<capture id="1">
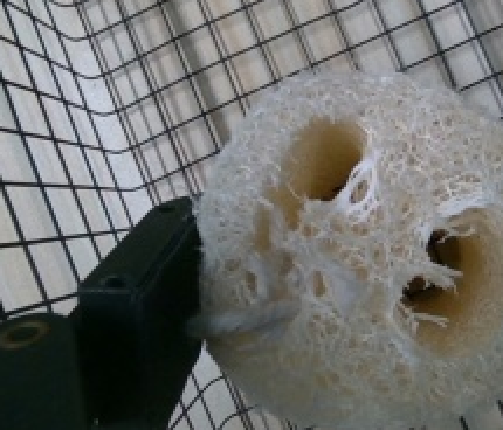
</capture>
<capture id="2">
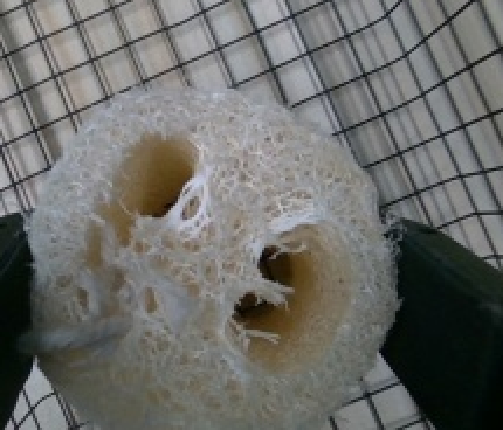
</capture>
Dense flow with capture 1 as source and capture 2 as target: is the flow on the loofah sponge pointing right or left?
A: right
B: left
B: left
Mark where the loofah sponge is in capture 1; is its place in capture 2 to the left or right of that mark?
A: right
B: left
B: left
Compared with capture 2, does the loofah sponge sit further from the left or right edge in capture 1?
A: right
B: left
B: left
